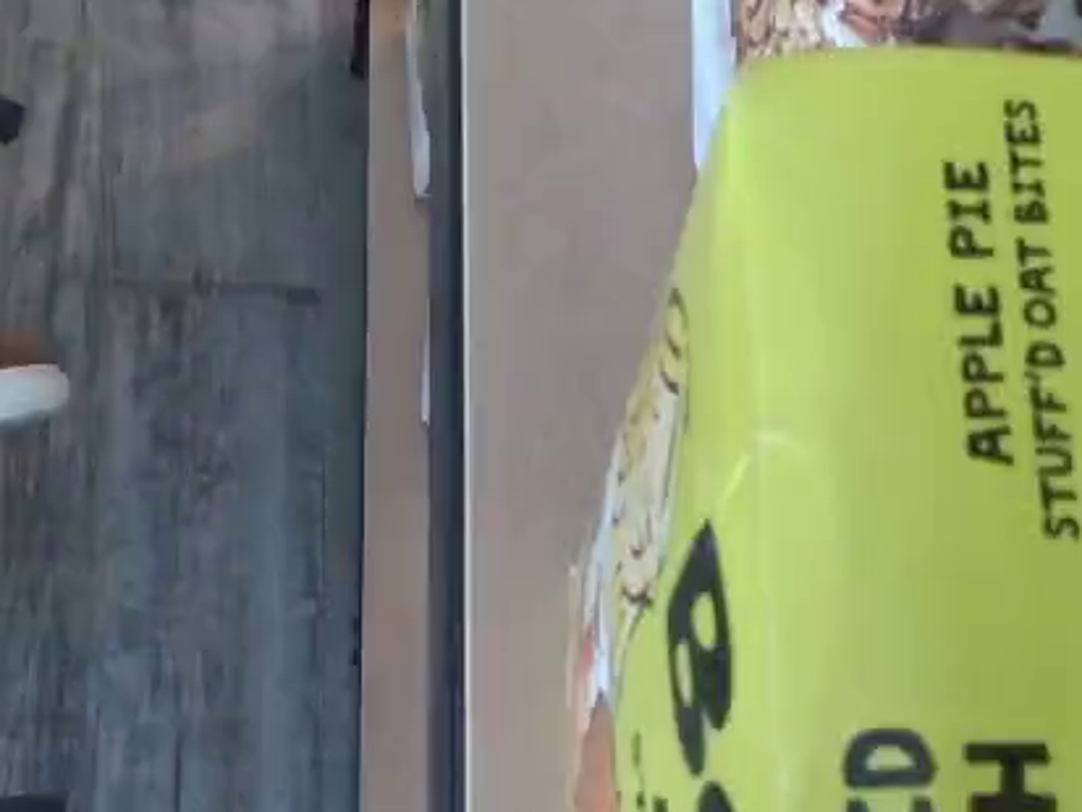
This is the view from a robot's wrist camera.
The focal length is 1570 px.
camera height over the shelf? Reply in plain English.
The camera is 26.8 centimetres above the shelf.
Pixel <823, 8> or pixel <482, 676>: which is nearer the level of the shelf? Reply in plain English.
Of pixel <823, 8> and pixel <482, 676>, pixel <482, 676> is lower.
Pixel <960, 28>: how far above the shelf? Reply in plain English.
Pixel <960, 28> is 7.9 centimetres above the shelf.
